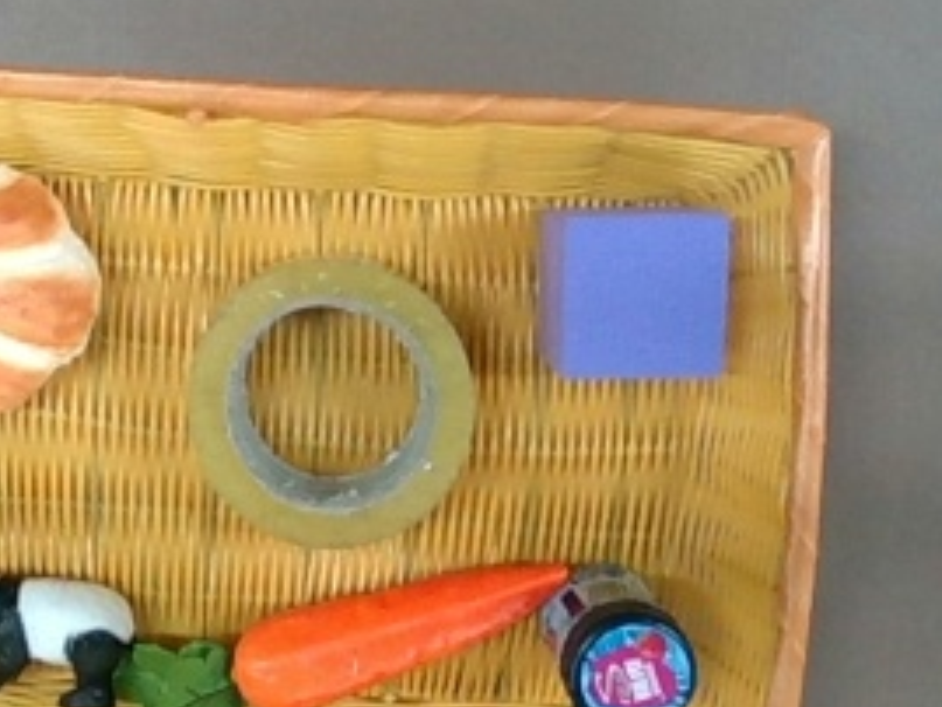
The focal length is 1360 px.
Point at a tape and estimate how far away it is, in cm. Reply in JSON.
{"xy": [302, 509], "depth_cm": 52.7}
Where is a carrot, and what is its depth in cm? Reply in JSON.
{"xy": [302, 659], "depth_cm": 55.3}
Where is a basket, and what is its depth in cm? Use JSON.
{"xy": [194, 187], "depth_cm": 55.8}
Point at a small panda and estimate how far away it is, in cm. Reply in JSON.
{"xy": [75, 624], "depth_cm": 55.4}
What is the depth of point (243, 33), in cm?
55.4
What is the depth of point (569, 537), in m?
0.58
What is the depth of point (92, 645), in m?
0.55
